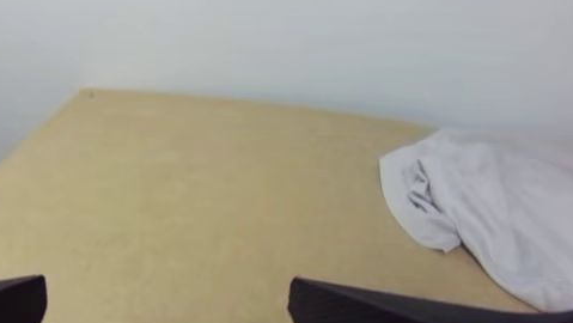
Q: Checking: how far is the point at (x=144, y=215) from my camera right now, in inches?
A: About 12 in
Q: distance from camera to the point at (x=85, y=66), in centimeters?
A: About 51 cm
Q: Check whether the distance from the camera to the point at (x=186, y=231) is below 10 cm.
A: No
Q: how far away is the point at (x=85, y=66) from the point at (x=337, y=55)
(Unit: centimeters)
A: About 34 cm
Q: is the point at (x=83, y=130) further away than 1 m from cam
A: No
